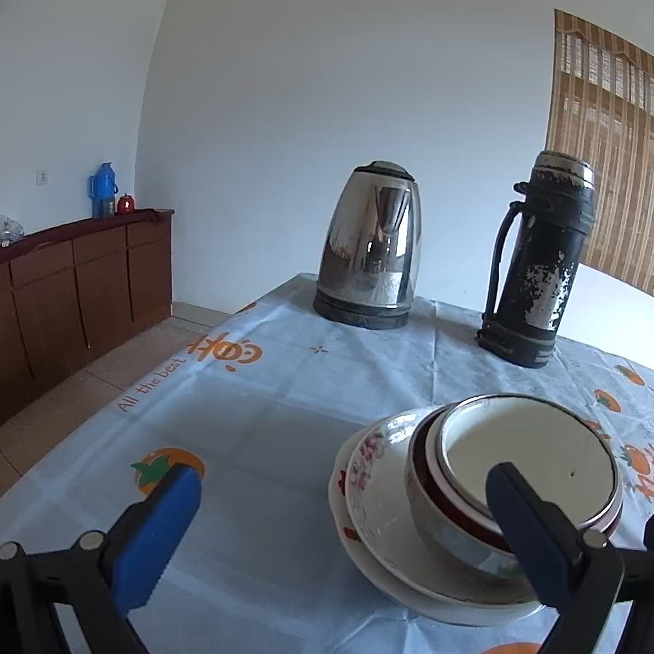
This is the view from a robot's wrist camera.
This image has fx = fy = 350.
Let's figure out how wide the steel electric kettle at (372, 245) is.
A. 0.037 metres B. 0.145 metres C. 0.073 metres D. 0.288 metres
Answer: B
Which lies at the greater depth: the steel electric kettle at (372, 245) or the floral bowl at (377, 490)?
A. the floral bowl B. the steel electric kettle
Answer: B
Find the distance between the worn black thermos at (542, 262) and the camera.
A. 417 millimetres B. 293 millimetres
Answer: A
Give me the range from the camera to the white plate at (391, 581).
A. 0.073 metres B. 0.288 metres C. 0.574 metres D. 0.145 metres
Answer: D
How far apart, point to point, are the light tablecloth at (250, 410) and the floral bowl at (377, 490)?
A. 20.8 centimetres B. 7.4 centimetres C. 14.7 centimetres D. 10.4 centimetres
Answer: C
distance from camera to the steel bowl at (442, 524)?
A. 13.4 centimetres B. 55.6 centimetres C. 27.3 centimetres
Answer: A
